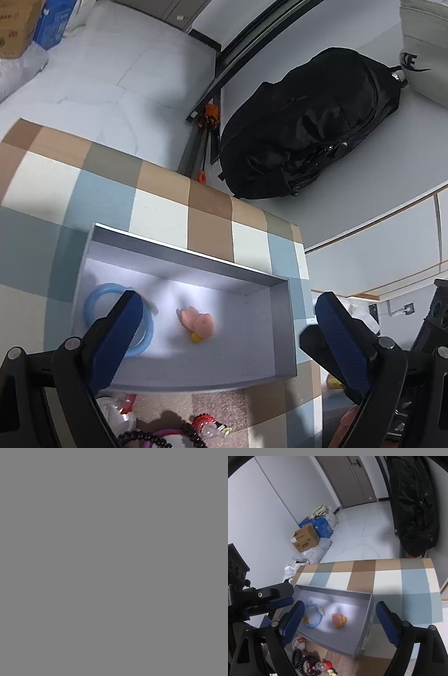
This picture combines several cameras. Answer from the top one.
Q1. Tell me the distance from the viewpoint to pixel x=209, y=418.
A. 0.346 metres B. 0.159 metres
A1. B

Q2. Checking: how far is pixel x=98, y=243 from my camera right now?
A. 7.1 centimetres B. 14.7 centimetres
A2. B

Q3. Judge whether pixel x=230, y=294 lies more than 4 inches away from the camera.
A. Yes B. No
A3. A

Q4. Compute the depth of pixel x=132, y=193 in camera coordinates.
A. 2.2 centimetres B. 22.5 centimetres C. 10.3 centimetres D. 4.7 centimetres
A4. B

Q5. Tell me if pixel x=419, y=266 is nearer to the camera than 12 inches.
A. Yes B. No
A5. B

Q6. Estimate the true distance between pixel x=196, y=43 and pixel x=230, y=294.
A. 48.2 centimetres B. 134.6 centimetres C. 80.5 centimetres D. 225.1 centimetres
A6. D

